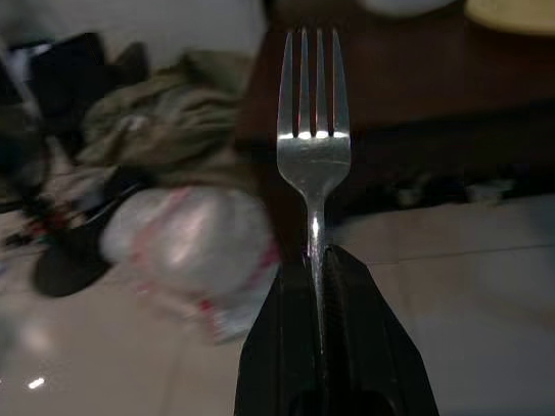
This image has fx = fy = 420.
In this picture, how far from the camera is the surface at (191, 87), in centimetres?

117.1 cm

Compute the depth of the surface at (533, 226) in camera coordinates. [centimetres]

105.7 cm

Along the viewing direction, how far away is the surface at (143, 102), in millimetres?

1163 mm

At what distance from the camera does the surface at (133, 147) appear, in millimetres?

1016 mm

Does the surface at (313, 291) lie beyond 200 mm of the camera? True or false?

false

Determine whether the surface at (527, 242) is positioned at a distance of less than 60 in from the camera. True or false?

true

